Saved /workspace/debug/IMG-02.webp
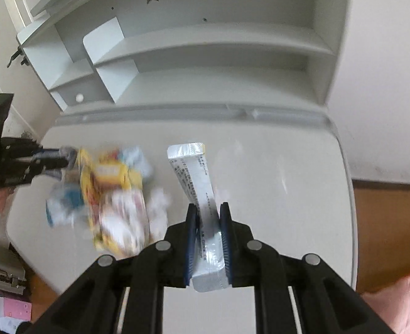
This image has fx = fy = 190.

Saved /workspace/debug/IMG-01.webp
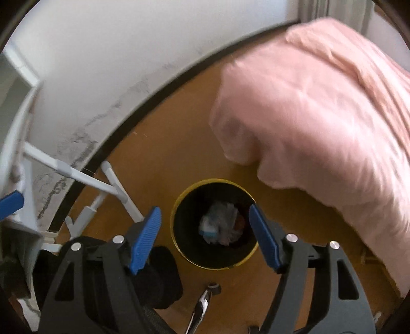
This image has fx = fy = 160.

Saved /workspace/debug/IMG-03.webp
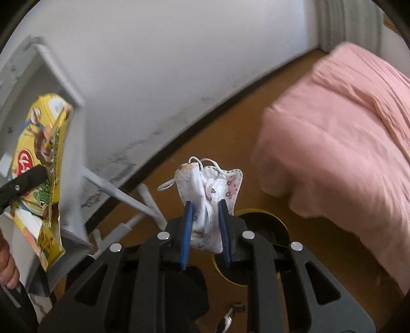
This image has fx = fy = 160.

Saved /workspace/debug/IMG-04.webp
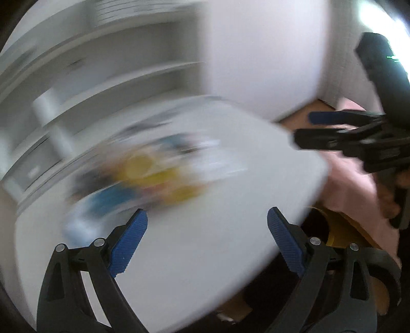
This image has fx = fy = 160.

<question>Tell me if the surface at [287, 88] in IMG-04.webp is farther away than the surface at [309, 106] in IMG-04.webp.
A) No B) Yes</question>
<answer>A) No</answer>
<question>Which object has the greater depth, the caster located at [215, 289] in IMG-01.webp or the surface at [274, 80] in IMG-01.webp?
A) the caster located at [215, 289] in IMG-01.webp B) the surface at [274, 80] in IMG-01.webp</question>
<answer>A) the caster located at [215, 289] in IMG-01.webp</answer>
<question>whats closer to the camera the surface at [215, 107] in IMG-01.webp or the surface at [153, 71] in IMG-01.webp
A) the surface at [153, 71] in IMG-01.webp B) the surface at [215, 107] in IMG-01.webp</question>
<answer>B) the surface at [215, 107] in IMG-01.webp</answer>
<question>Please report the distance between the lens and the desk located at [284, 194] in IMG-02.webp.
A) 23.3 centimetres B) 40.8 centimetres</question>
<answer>A) 23.3 centimetres</answer>
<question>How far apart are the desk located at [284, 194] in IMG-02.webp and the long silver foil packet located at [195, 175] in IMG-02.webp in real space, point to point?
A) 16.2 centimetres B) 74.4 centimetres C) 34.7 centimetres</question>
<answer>A) 16.2 centimetres</answer>
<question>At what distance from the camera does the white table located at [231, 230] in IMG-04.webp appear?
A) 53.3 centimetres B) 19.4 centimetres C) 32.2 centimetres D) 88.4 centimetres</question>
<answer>B) 19.4 centimetres</answer>
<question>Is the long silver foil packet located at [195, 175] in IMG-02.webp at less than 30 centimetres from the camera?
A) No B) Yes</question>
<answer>B) Yes</answer>
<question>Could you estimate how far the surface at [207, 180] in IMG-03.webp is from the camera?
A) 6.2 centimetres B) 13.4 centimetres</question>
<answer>B) 13.4 centimetres</answer>
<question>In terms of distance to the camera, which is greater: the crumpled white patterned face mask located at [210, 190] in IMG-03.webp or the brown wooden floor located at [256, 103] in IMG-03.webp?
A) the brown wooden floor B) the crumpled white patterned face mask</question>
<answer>A) the brown wooden floor</answer>
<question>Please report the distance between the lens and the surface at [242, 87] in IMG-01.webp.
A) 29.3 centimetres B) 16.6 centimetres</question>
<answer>A) 29.3 centimetres</answer>
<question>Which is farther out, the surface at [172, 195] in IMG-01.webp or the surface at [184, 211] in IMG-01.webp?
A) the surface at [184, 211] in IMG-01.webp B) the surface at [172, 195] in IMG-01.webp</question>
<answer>B) the surface at [172, 195] in IMG-01.webp</answer>
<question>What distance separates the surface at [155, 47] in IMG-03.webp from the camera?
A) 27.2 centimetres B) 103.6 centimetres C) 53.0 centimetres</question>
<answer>C) 53.0 centimetres</answer>
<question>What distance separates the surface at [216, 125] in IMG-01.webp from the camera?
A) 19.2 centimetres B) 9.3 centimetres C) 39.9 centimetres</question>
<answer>C) 39.9 centimetres</answer>
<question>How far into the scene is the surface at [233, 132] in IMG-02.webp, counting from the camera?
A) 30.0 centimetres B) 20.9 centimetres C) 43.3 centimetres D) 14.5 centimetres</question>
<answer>A) 30.0 centimetres</answer>
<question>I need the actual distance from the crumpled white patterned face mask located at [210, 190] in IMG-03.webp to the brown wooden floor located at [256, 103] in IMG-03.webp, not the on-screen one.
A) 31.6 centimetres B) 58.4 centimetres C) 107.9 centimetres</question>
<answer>C) 107.9 centimetres</answer>
